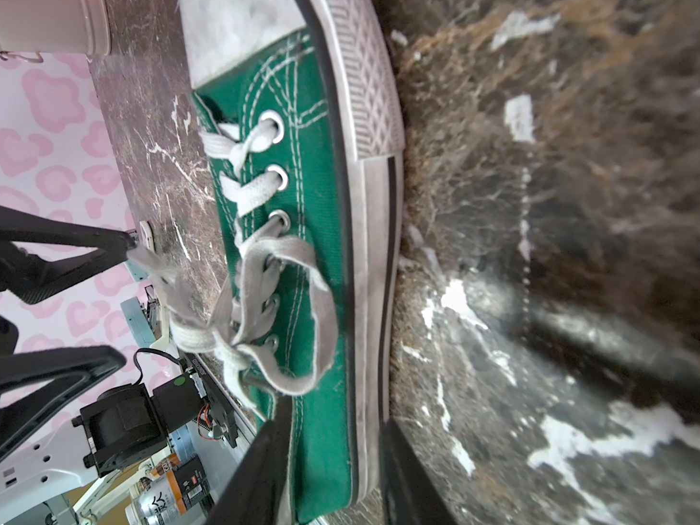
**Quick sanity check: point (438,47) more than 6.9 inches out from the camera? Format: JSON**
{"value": false}

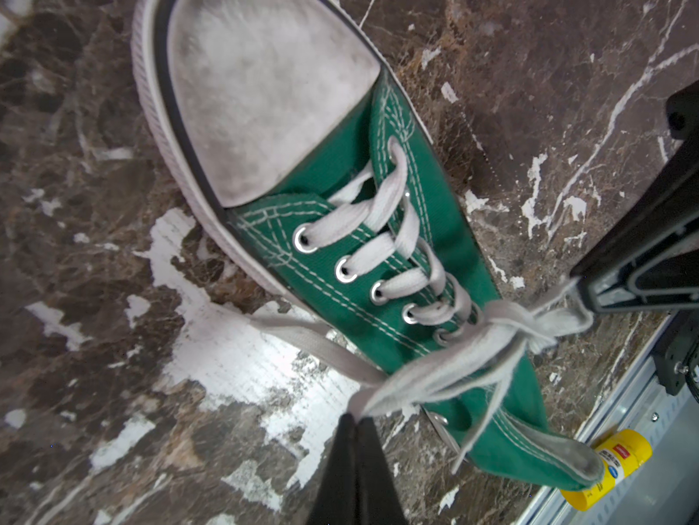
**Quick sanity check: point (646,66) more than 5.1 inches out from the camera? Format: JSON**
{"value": true}

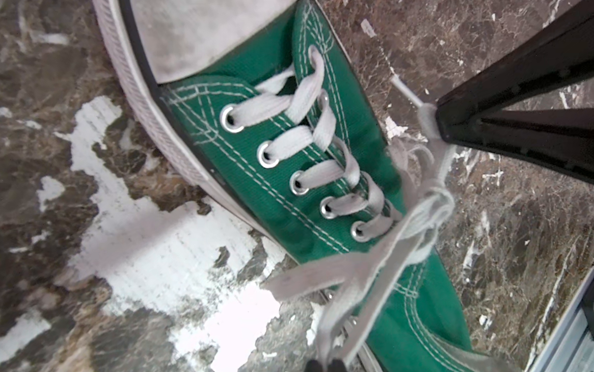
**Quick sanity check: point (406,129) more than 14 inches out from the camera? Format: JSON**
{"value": false}

